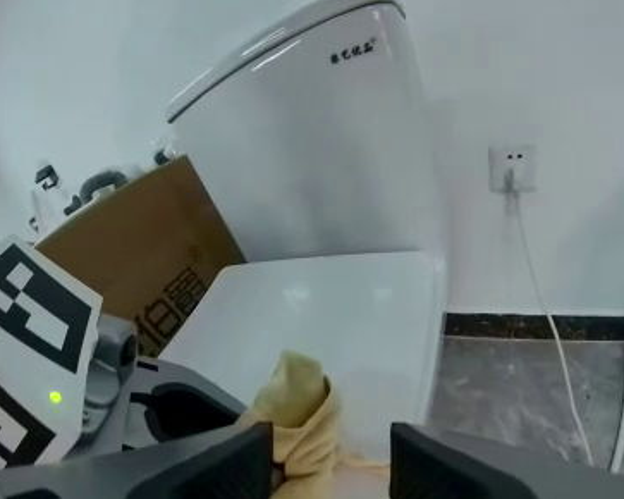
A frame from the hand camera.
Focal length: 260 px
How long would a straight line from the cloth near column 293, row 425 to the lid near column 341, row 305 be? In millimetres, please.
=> 160 mm
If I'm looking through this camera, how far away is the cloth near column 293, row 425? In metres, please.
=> 0.127 m
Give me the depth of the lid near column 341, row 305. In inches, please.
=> 10.9 in
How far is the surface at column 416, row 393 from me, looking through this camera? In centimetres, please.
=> 17.0 cm
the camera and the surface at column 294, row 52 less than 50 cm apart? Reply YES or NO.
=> YES
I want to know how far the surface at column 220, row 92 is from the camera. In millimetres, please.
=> 321 mm
